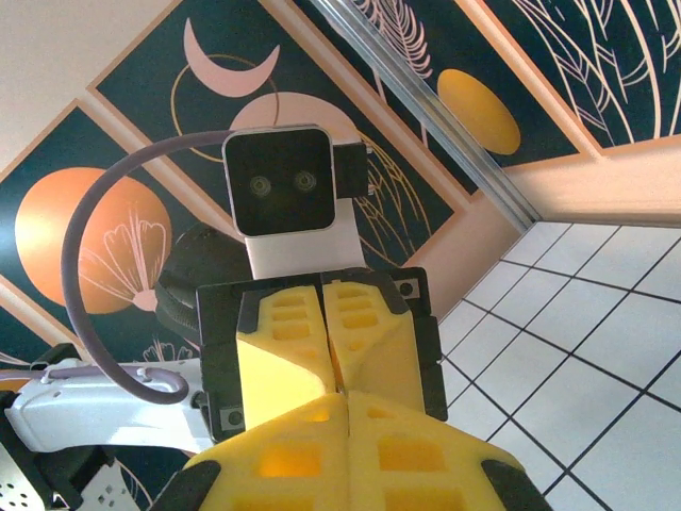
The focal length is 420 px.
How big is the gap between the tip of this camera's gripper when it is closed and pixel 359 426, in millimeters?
20

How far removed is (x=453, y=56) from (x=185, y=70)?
0.454 meters

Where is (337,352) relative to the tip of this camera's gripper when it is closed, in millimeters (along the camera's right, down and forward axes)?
(-3, -11, 11)

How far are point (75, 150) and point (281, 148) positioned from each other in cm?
72.2

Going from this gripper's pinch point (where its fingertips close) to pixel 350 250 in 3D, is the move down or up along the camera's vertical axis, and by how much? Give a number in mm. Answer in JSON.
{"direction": "up", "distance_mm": 38}

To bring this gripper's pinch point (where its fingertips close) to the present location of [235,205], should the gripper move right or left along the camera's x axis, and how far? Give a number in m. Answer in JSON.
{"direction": "left", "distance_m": 0.045}

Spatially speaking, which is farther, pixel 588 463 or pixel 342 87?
pixel 342 87

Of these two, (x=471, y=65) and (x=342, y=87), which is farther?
(x=342, y=87)

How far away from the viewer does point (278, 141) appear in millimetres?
165

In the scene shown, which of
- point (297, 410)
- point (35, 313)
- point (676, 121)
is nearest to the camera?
point (297, 410)

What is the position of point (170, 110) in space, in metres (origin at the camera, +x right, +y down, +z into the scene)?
(-0.298, -0.264, 0.736)

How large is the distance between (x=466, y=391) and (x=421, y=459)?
543 millimetres

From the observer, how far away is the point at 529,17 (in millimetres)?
456

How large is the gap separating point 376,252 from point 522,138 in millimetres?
319

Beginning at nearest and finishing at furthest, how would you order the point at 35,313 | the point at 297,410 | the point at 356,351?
the point at 297,410, the point at 356,351, the point at 35,313

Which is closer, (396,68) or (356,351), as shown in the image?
(356,351)

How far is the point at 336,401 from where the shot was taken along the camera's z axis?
0.273ft

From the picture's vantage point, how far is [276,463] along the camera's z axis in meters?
0.071

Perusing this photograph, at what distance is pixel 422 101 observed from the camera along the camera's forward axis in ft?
2.505

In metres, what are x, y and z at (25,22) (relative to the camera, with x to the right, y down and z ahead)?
(-0.520, -0.391, 0.689)

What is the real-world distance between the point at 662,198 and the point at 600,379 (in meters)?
0.254

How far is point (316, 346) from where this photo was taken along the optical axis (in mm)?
109

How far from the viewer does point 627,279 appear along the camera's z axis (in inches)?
19.47

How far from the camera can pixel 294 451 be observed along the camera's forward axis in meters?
0.071

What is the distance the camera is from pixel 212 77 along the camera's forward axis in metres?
0.738

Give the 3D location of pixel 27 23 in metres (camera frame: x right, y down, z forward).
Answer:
(-0.517, -0.389, 0.689)

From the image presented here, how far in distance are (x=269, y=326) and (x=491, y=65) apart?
57.7cm
